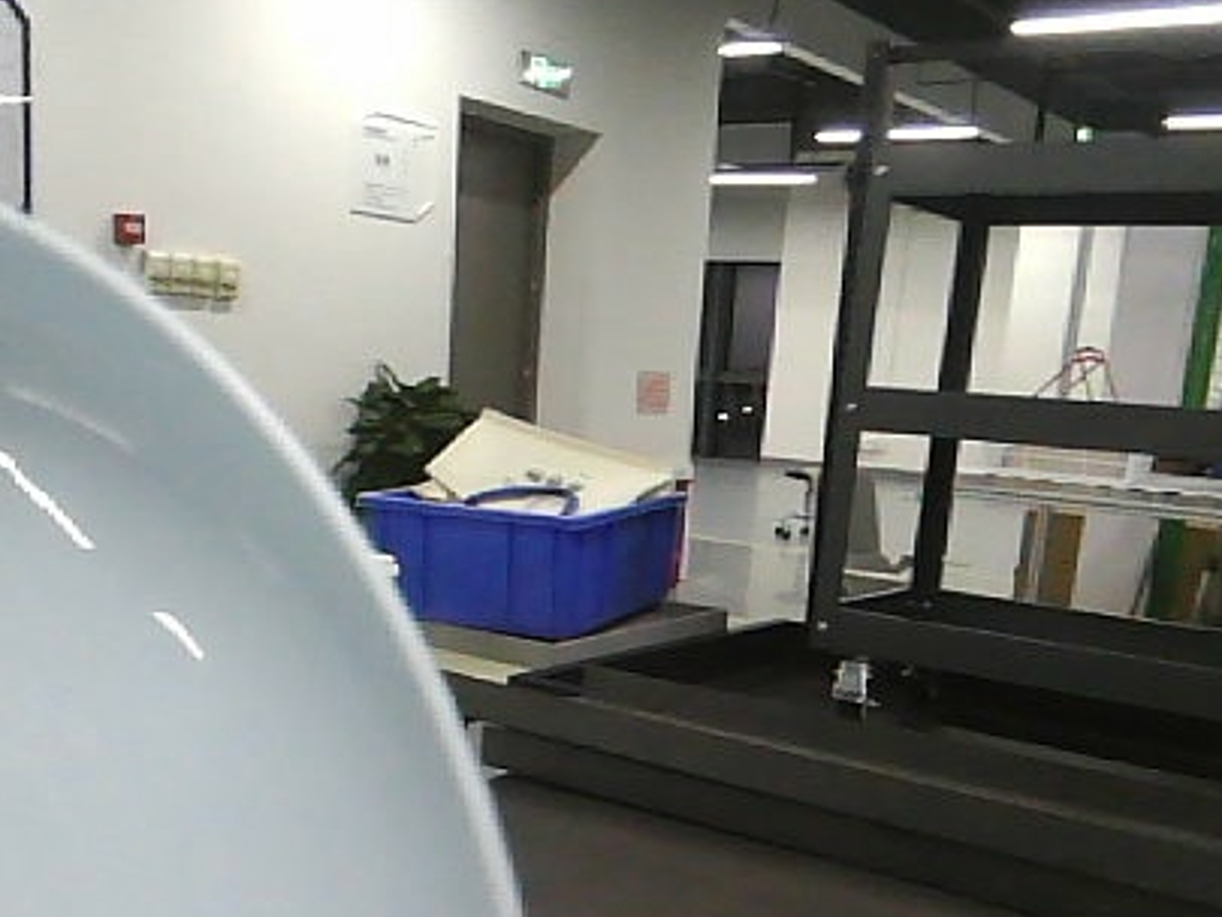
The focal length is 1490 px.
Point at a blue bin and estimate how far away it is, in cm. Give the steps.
Location: (535, 574)
Edges: (519, 634), (521, 510)
Apparent size = √((521 − 519)² + (634 − 510)²) = 124 px
Physical size ≈ 15.4 cm
Distance from the camera = focal length × physical size ÷ apparent size = 1490 × 15.4 ÷ 124 = 185.0 cm
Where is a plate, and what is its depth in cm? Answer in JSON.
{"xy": [19, 746], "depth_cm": 16.6}
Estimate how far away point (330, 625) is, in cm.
15.1
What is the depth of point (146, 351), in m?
0.149
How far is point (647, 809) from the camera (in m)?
1.232
